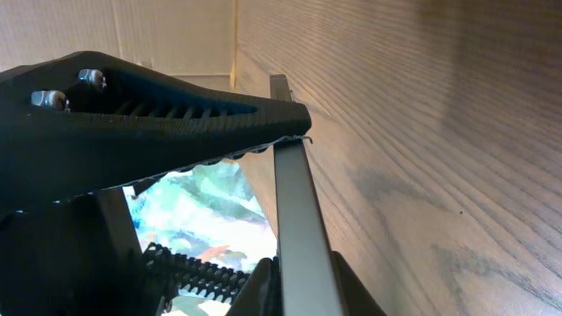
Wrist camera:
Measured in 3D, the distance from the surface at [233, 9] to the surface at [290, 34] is 29.4 centimetres.
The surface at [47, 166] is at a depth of 6.5 centimetres.
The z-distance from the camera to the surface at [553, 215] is 14.5 centimetres.
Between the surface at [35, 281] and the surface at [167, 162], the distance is 5.2 centimetres.
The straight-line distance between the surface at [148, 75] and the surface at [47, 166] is 4.1 centimetres.
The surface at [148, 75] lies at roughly 9.6 centimetres from the camera.
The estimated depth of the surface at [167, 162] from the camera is 7.5 centimetres.
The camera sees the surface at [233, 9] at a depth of 64.6 centimetres.
